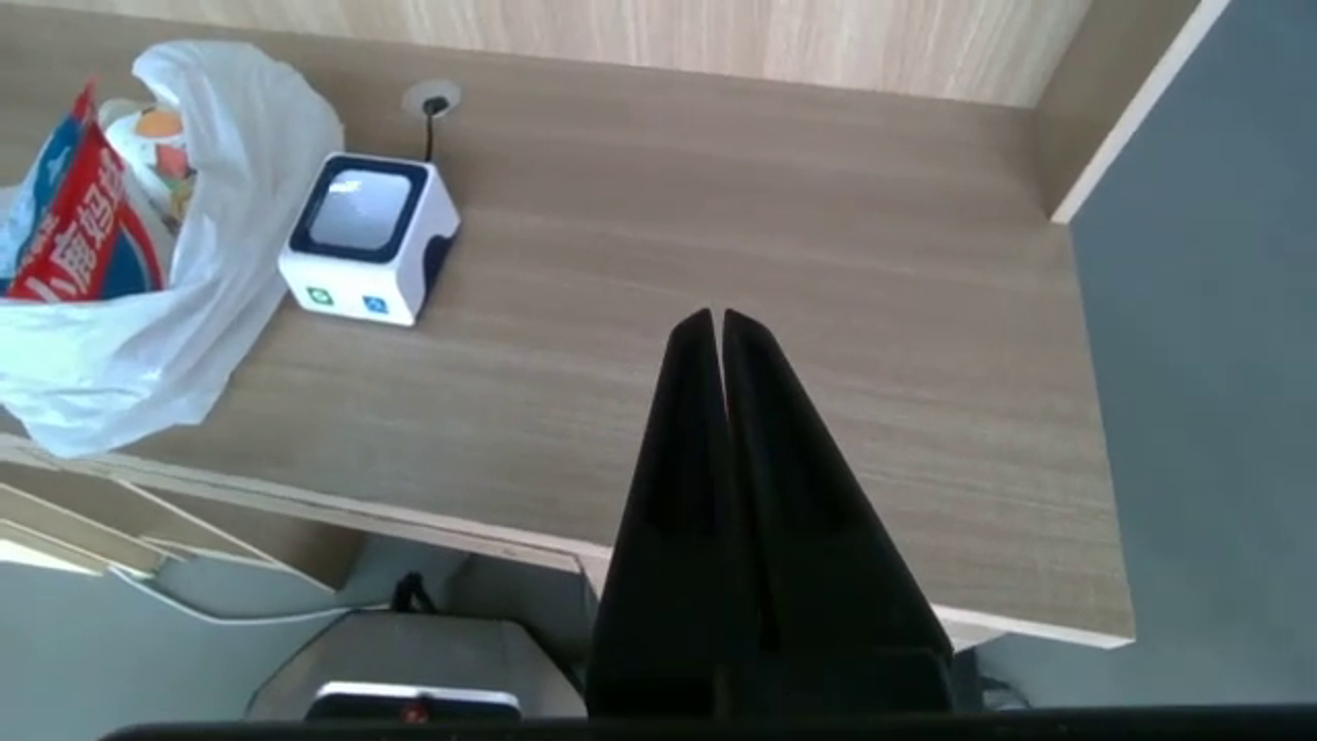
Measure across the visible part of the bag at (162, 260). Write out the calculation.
Actual size ≈ 30.9 cm
Opposite edges: (56, 451), (274, 62)
Size in pixels = √((274 - 56)² + (451 - 62)²) = 446 px
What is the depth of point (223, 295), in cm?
46.5
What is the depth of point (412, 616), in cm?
102.0
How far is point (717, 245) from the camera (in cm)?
54.2
